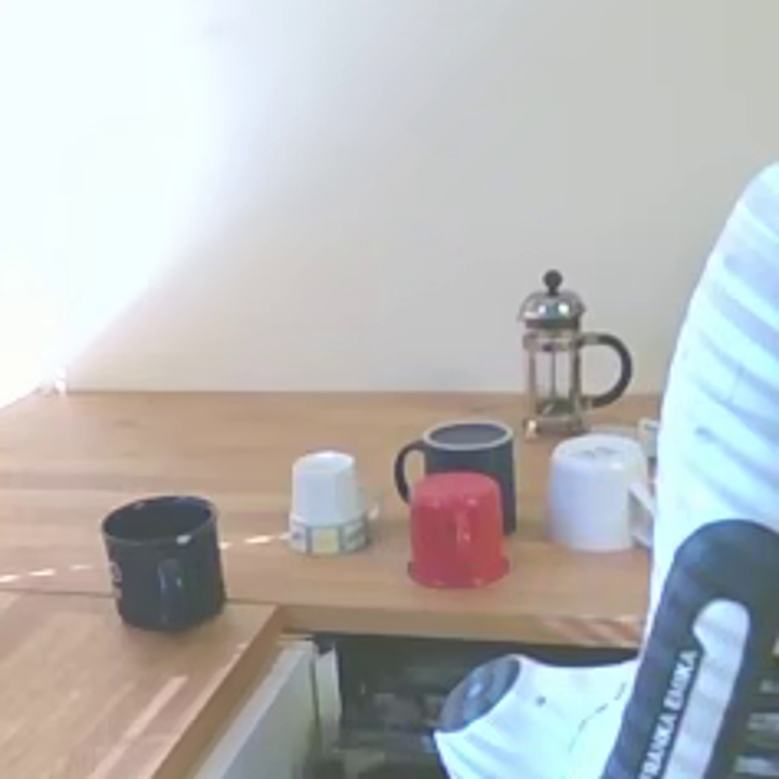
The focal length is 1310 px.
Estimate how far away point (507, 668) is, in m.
0.823
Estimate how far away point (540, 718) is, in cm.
80.4
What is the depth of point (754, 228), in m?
0.609
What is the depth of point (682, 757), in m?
0.680
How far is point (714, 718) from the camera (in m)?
0.669
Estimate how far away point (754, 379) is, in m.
0.622
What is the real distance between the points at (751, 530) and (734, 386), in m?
0.071
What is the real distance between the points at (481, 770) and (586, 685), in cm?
8.4
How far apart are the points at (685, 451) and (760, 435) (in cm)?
4.1
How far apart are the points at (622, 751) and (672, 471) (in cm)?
14.9
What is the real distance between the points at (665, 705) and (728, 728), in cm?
3.3
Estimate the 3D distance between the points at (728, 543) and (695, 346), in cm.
9.9
